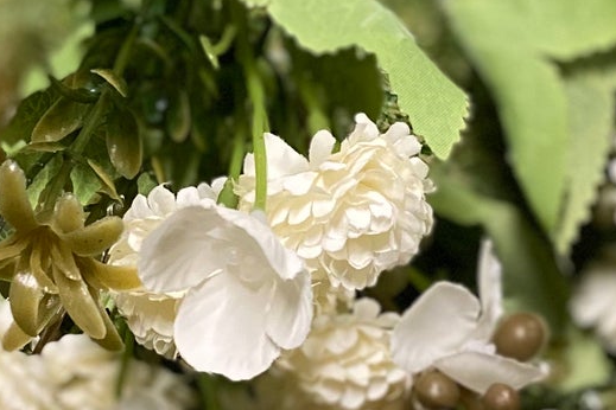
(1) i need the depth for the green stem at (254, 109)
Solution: 18.2 inches
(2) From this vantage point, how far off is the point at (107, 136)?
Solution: 17.7 inches
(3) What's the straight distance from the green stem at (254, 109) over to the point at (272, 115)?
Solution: 1.1 inches
